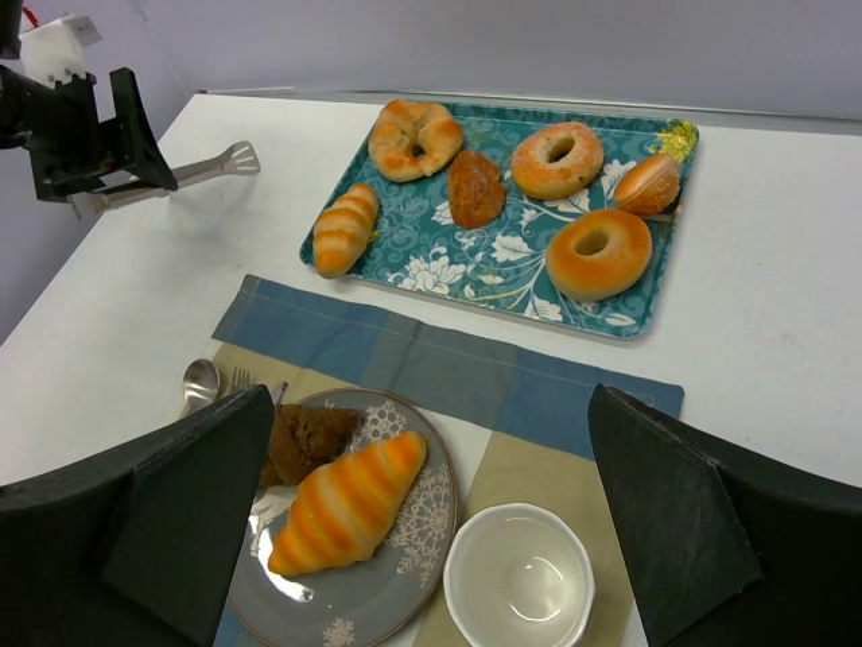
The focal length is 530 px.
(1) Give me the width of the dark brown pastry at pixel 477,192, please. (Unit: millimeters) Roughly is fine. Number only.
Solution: 60
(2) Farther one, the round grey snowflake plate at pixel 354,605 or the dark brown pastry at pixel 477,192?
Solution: dark brown pastry
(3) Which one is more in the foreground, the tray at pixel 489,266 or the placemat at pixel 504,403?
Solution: placemat
